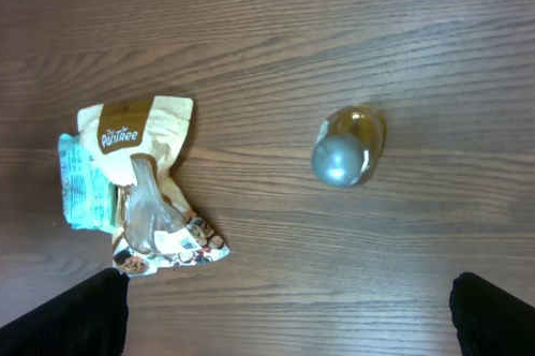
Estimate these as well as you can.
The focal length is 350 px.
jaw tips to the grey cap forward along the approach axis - 4.2 inches.
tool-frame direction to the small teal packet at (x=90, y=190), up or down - Down.
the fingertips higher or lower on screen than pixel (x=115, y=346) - Higher.
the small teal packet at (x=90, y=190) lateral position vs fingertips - Left: 10.4 inches.
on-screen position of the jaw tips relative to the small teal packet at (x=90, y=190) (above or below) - Below.
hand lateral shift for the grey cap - Right: 0.9 inches.
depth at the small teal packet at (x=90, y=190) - 17.2 inches.
